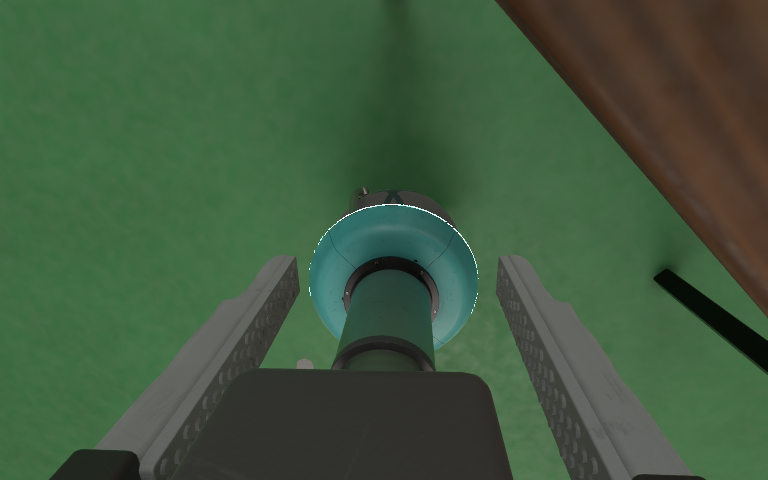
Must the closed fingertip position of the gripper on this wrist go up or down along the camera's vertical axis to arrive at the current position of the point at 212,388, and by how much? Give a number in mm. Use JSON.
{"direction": "down", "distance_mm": 21}

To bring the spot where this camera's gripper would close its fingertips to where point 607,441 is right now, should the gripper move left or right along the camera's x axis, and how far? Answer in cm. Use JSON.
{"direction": "right", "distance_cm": 3.7}

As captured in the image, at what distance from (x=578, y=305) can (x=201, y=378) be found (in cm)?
132.8

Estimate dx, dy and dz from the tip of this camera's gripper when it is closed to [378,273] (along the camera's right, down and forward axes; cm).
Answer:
(-1.5, 5.0, 60.8)

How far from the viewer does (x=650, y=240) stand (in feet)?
3.82

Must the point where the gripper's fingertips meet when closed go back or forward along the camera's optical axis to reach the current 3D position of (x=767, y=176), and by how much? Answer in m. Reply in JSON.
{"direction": "forward", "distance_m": 0.129}

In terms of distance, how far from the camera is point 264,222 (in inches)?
47.96

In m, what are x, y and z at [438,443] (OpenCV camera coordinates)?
(0.005, 0.019, 0.039)

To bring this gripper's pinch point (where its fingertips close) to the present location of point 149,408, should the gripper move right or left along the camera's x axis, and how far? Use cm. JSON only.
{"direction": "left", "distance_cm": 5.5}

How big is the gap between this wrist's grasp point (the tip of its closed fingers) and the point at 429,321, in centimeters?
55.0

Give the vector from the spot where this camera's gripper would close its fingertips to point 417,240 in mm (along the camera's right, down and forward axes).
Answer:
(59, -13, 617)

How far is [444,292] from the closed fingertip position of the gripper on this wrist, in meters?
0.67

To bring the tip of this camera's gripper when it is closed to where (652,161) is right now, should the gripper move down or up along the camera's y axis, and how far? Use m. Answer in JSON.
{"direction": "up", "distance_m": 0.072}

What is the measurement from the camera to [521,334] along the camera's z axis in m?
0.13

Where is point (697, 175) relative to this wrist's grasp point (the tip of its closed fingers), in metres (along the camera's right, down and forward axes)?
(0.225, -0.061, 0.132)

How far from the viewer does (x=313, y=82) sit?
1069 mm

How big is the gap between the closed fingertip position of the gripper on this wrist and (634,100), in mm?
234

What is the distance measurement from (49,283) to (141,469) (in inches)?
64.99

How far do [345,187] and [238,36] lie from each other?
1.533 feet

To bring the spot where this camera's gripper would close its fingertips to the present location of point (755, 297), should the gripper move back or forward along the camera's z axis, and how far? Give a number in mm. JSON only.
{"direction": "forward", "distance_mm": 179}
